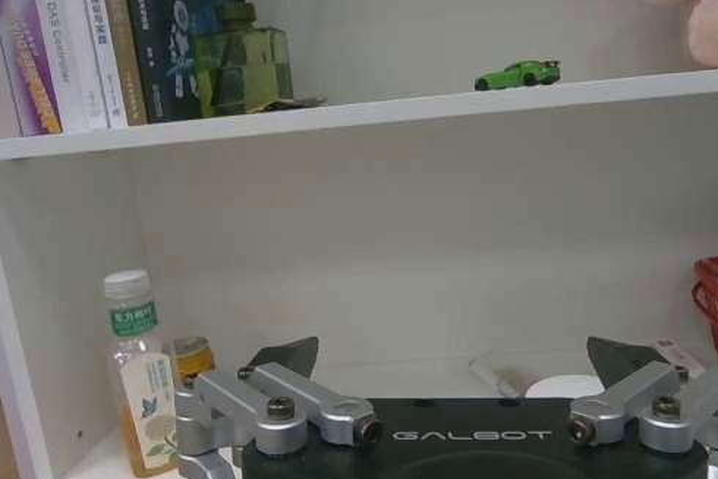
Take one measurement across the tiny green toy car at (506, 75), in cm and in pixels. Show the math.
True size ≈ 8.0 cm
Opposite edges: (475, 79), (560, 70)
Size in the image = √((560 - 475)² + (79 - 70)²) = 85 px
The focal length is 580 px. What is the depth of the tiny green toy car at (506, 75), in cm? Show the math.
Distance = focal length × true size / size in the image = 580 × 8.0 / 85 = 54.6 cm
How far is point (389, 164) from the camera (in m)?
0.741
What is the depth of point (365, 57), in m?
0.717
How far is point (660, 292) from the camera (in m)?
0.755
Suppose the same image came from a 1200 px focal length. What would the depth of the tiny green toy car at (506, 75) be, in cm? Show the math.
Distance = focal length × true size / size in the image = 1200 × 8.0 / 85 = 112.9 cm
